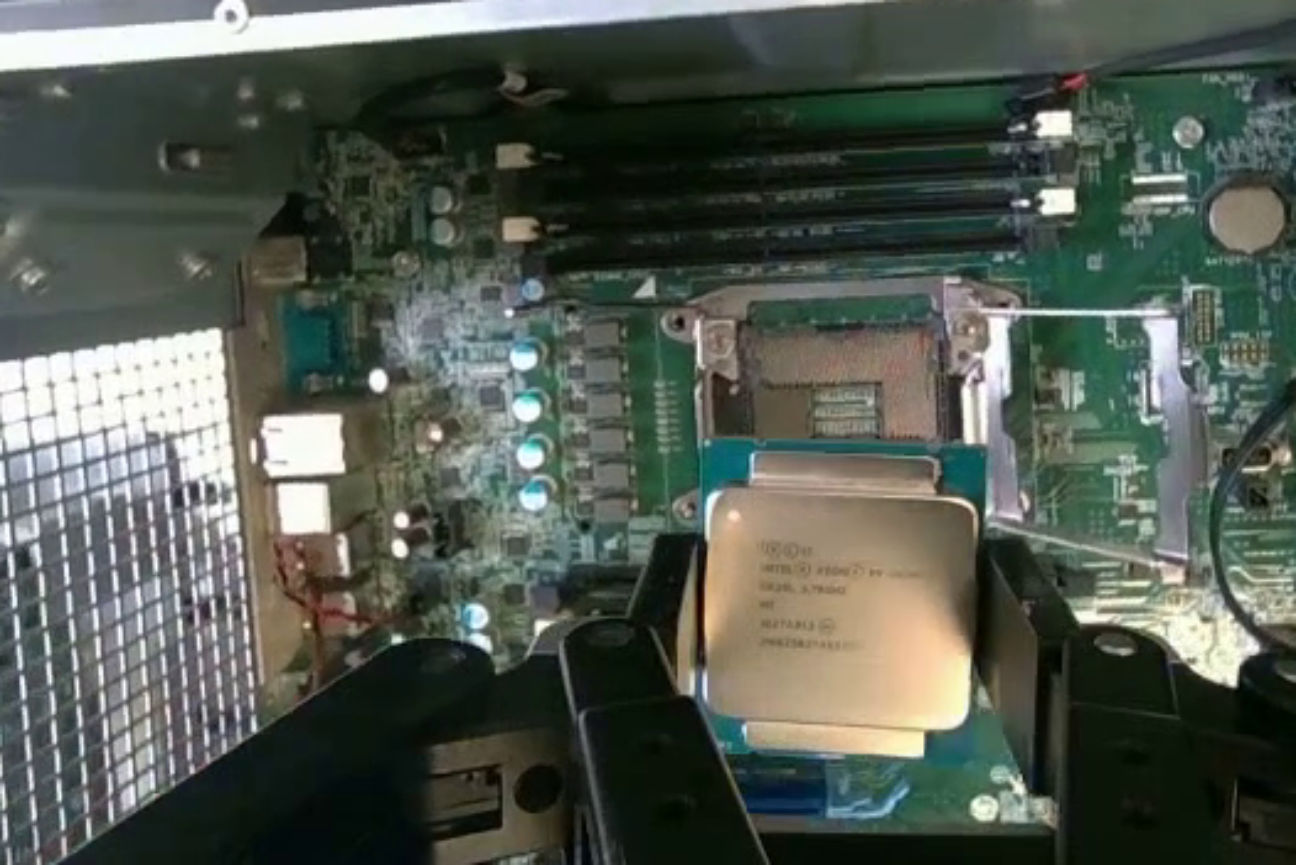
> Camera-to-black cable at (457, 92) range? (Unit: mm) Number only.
241
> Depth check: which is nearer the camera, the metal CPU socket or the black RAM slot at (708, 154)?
metal CPU socket
